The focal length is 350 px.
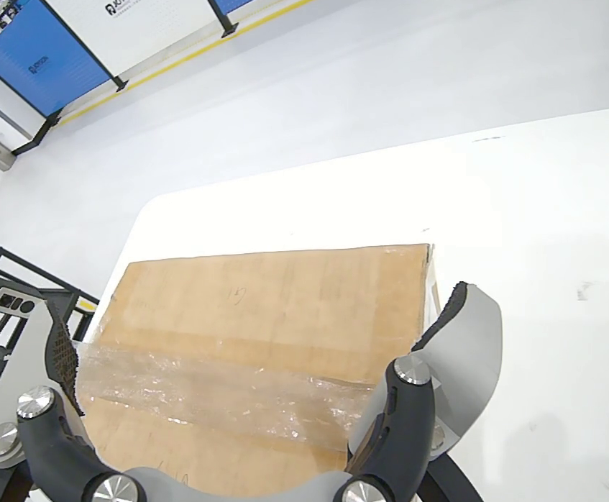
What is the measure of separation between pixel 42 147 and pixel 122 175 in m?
2.123

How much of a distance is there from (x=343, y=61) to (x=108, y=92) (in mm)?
2869

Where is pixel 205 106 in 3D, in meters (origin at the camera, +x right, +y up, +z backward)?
(-0.718, 1.001, -2.374)

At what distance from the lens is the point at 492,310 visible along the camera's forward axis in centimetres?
9.5

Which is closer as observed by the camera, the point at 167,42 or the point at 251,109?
the point at 251,109

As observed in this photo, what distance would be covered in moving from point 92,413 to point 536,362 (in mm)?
404

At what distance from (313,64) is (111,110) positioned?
2221 millimetres

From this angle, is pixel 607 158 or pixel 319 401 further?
pixel 607 158

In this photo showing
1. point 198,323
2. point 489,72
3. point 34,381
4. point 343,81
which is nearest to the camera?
point 34,381

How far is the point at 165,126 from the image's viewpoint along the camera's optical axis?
97.96 inches

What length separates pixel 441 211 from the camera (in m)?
0.445

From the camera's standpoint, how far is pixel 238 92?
226.9cm

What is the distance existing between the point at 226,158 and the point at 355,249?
184.8 cm

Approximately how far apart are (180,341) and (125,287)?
111 mm

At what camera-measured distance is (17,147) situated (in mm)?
3751

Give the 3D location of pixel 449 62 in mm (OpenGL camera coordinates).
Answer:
(621, 823, -1619)

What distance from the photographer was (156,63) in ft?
10.507

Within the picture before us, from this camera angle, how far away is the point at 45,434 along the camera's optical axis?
2.36 inches

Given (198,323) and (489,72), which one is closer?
(198,323)

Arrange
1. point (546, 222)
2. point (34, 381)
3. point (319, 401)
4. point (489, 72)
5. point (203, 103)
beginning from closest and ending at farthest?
point (34, 381) → point (319, 401) → point (546, 222) → point (489, 72) → point (203, 103)

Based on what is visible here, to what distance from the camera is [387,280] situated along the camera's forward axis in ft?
0.803

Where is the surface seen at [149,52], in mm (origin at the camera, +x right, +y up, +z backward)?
(-1434, 1821, -3042)

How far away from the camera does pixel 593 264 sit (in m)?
0.353
